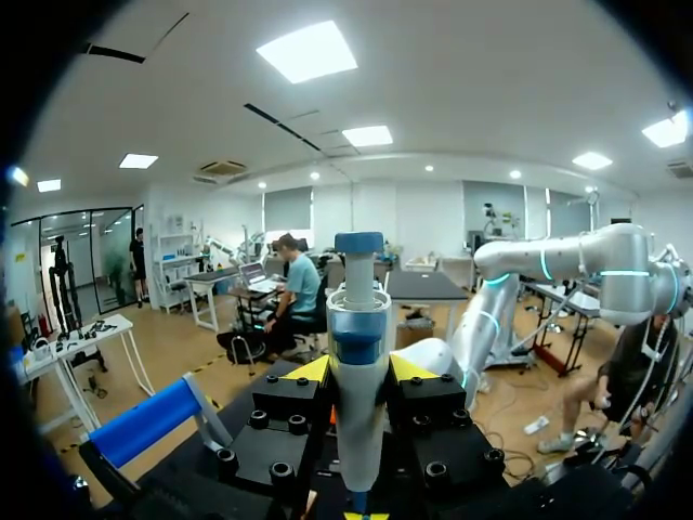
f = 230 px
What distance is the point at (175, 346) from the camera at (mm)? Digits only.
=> 2151
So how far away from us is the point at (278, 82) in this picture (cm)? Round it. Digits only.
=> 140
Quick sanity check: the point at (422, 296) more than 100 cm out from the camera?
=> Yes.
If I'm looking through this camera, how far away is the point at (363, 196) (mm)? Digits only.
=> 5171
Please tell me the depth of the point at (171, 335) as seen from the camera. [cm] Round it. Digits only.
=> 242
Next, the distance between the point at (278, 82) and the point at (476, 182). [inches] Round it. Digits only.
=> 187
